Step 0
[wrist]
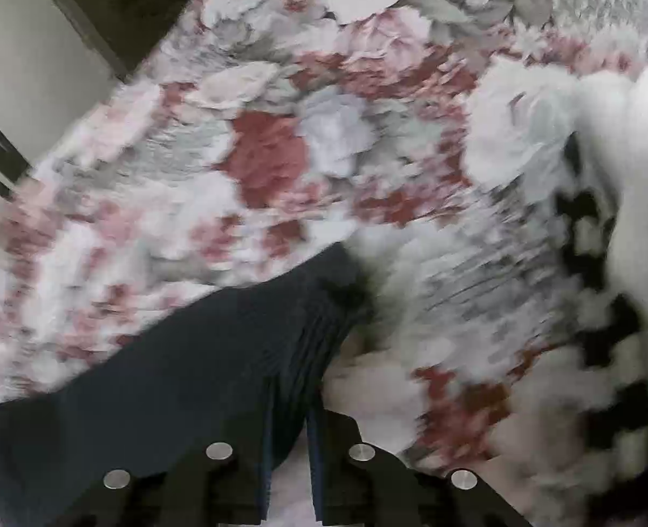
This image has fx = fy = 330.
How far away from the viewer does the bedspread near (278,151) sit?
18.7 centimetres
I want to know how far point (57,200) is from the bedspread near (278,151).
20.6 centimetres
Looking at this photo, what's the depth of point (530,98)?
14.3 centimetres
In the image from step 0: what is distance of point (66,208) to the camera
21.5 centimetres
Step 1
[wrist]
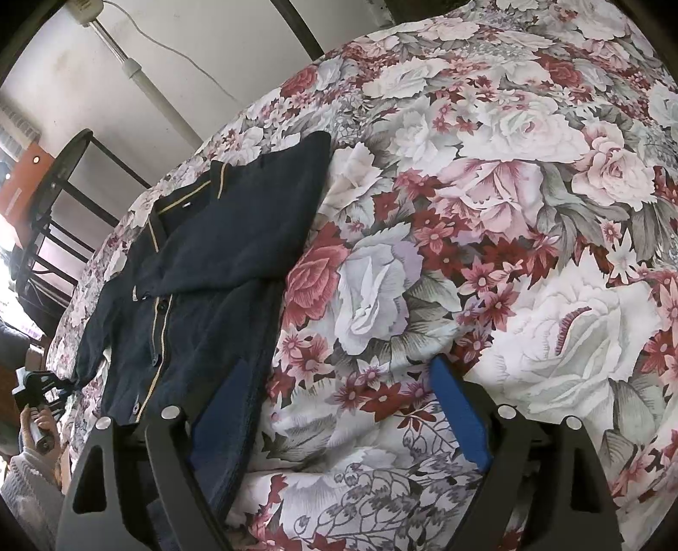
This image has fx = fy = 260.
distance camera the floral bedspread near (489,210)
12.0 centimetres
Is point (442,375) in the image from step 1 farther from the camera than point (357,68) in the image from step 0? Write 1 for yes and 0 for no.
0
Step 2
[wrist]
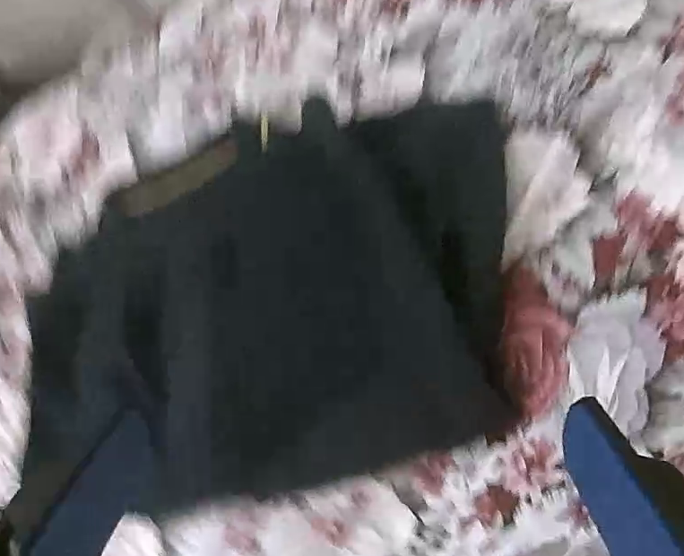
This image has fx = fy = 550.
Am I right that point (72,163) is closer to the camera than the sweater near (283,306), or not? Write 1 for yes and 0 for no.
0
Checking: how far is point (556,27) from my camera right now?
27.7 centimetres
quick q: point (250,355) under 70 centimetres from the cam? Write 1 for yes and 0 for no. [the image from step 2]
1
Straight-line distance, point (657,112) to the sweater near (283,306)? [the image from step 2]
23.0 centimetres
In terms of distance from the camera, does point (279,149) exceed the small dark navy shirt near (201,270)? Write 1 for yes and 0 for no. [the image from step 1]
1
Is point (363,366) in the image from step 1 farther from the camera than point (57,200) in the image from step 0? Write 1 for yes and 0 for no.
0
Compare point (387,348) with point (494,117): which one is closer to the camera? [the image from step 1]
point (387,348)
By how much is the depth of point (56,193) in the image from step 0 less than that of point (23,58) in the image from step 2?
59.3 centimetres
